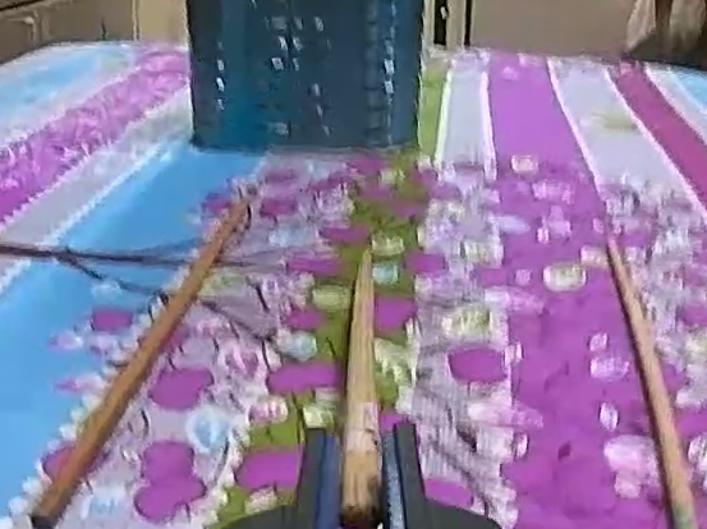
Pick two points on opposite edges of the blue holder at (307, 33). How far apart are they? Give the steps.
Physical span ≈ 14.4 cm
Edge pixels: (188, 37), (421, 37)
Span in the image = 421 − 188 = 233 px
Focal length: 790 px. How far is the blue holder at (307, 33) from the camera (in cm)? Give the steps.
Depth = focal length × physical span ÷ span in the image = 790 × 14.4 ÷ 233 = 48.8 cm
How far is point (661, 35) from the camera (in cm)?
159.2
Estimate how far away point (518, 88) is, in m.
0.67
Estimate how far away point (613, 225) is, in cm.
39.3
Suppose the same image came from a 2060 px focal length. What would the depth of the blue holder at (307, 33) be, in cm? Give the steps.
Depth = focal length × physical span ÷ span in the image = 2060 × 14.4 ÷ 233 = 127.3 cm
